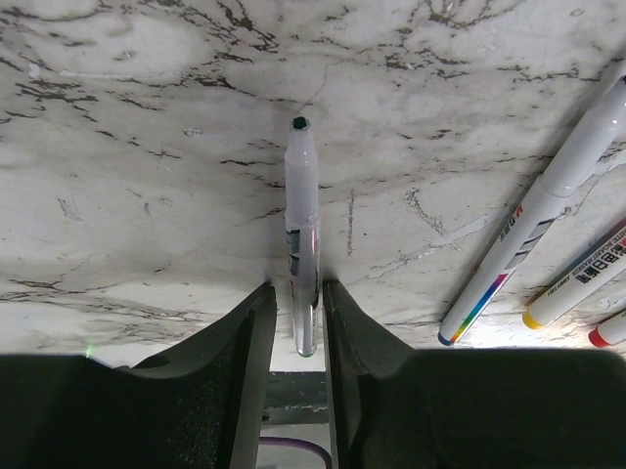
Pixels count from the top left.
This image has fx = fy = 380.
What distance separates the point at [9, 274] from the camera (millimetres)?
About 135 millimetres.
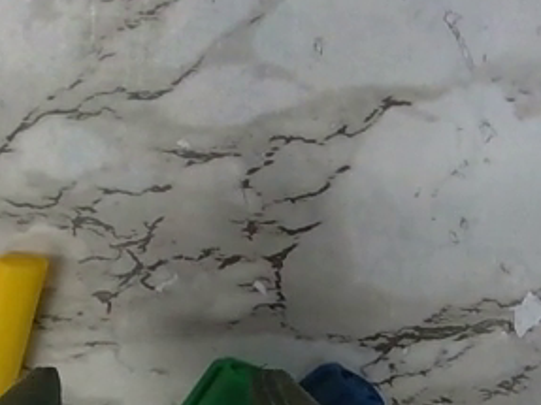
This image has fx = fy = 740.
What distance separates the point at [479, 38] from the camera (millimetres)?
About 147 millimetres.
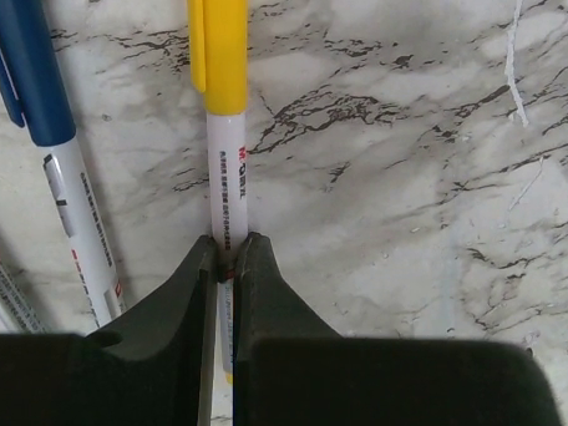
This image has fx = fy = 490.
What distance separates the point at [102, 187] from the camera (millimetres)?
About 135 millimetres.
